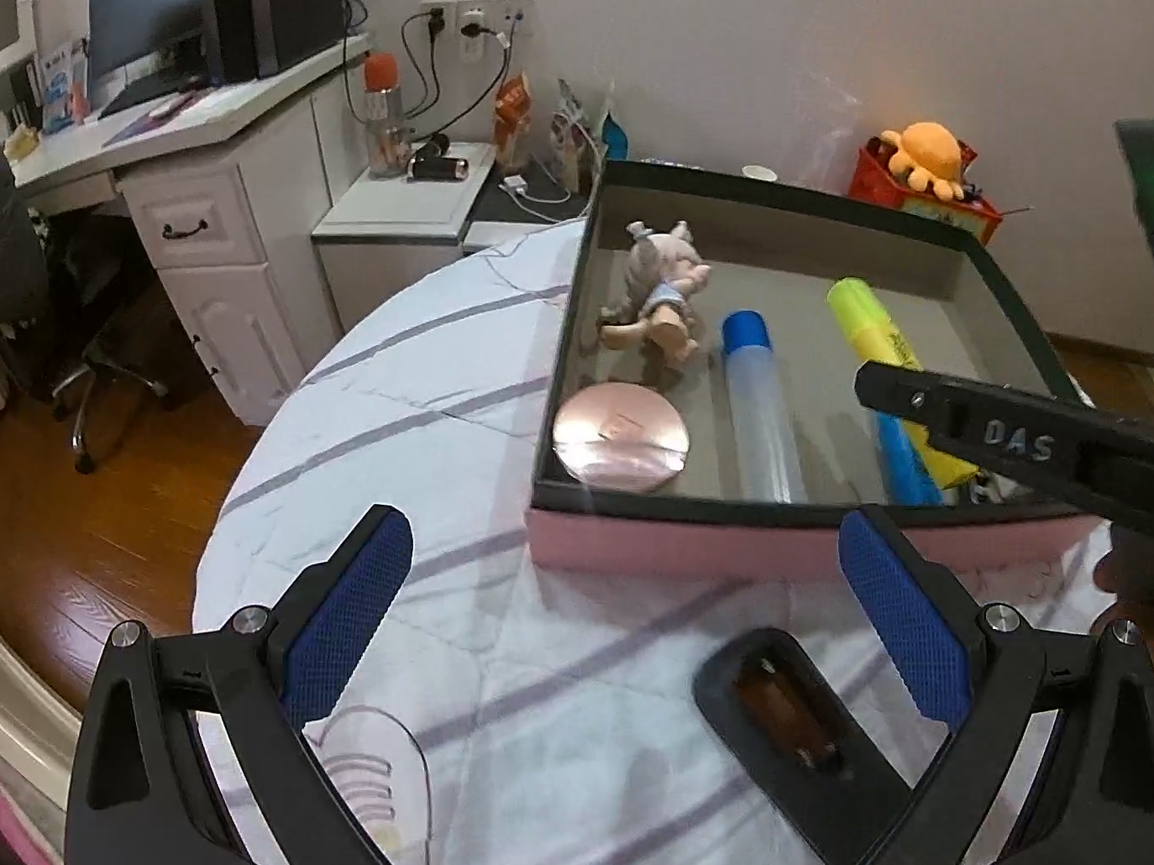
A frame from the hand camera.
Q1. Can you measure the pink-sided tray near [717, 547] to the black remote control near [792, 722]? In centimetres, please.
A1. About 7.2 centimetres

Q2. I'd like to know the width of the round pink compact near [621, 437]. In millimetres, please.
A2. About 45 millimetres

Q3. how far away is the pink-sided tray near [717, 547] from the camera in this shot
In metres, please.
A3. About 0.166 metres

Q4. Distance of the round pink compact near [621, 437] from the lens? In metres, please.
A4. About 0.168 metres

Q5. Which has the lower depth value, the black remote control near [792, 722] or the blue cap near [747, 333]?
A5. The black remote control

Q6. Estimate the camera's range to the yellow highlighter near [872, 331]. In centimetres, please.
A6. About 19.2 centimetres

